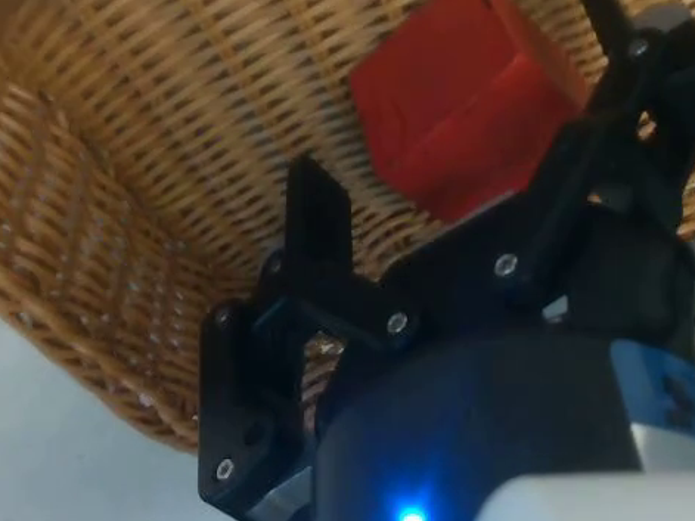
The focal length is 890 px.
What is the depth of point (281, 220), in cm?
31.4
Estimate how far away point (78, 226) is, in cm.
27.6
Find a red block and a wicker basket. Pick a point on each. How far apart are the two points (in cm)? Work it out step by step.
Red block: pixel (456, 101), depth ≈ 23.7 cm
Wicker basket: pixel (75, 180), depth ≈ 27.8 cm
Offset in the image plane ≈ 11.4 cm
Depth offset = 27.8 - 23.7 = 4.1 cm
Total distance = sqrt(offset in the image plane^2 + depth offset^2) = sqrt(11.4^2 + 4.1^2) = 12.1 cm
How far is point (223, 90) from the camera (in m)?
0.279
